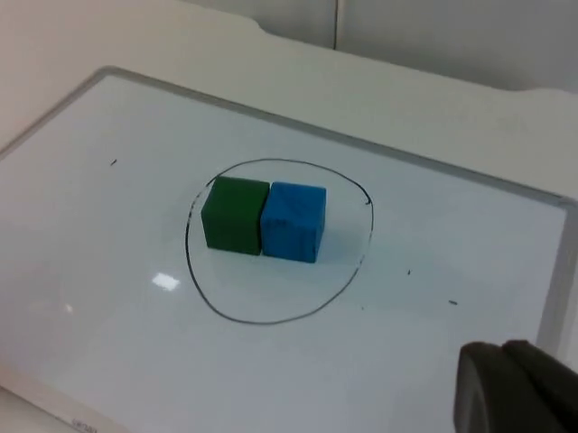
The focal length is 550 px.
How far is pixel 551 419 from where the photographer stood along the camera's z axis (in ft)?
0.283

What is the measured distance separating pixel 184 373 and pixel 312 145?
0.287 meters

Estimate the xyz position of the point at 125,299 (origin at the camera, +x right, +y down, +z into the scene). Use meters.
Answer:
(-0.138, 0.058, 0.470)

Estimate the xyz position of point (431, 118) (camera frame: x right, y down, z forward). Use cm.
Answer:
(16.2, -12.9, 62.7)

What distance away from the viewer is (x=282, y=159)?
58.4 centimetres

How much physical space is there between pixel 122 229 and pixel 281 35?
43.3 centimetres

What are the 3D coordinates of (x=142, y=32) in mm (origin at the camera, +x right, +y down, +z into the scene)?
(-204, -280, 775)

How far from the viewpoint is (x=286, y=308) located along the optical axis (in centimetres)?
45.8

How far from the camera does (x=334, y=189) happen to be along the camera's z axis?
551 mm

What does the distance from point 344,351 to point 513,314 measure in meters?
0.142

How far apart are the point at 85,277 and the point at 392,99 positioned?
1.303ft

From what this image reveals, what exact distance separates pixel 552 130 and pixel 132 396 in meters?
0.507

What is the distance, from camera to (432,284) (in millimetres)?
470

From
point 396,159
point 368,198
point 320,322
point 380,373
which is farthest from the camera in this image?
point 396,159

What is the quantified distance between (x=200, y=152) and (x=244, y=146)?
0.158ft

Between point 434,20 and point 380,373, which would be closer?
point 380,373

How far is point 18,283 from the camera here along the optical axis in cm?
48.7

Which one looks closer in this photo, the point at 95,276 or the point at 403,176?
the point at 95,276

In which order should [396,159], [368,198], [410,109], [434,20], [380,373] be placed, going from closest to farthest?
[380,373] → [368,198] → [396,159] → [410,109] → [434,20]

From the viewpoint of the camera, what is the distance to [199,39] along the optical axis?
2.488ft

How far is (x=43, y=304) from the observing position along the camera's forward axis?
0.471 metres

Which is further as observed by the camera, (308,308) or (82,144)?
(82,144)

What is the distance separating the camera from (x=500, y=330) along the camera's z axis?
0.440 metres
